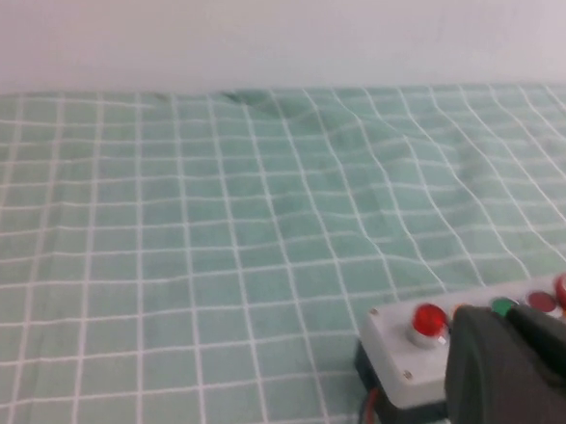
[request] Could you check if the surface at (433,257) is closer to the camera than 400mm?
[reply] No.
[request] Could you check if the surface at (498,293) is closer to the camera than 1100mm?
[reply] Yes.
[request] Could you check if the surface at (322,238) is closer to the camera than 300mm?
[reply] No.
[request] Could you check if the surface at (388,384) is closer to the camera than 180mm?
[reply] No.
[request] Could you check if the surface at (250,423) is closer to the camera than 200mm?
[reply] No.
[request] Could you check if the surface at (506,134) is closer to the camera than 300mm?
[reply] No.
